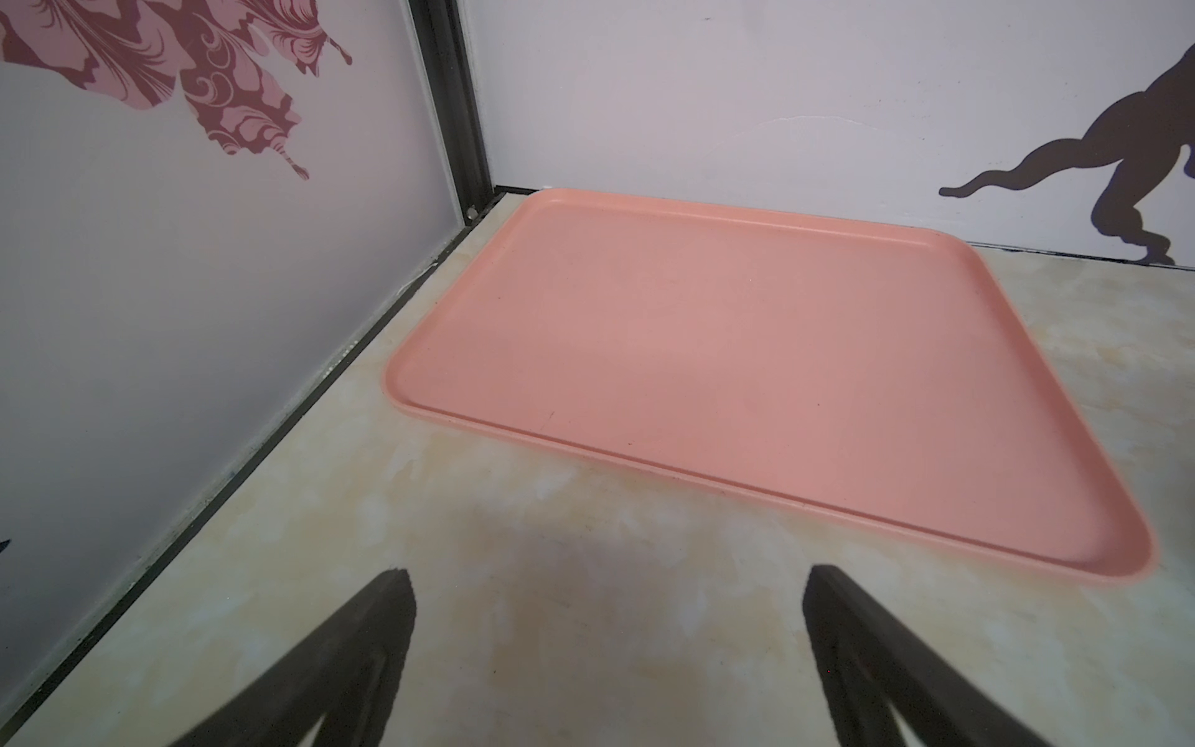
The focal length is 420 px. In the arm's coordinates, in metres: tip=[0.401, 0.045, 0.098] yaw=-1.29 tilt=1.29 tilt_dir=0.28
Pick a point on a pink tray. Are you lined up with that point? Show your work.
Pink tray: at (798, 361)
Going straight down, the gripper lands at: (604, 692)
Error right in the image ≈ 0.126 m
Error up in the image ≈ 0.157 m
Image right, in the arm's axes = (cos(yaw), sin(yaw)) = (cos(-1.29), sin(-1.29)) = (0.277, -0.961)
Image up, in the arm's axes = (-sin(yaw), cos(yaw)) = (0.961, 0.277)
Move = error right · image right + error up · image up = 0.126 · (0.277, -0.961) + 0.157 · (0.961, 0.277) = (0.186, -0.078) m
Goal = tip + move = (0.401, 0.045) + (0.186, -0.078) = (0.587, -0.033) m
Distance to move = √(0.186² + (-0.078)²) = 0.202 m
Lined up (within 0.02 m)? 0.202 ≥ 0.02, so no
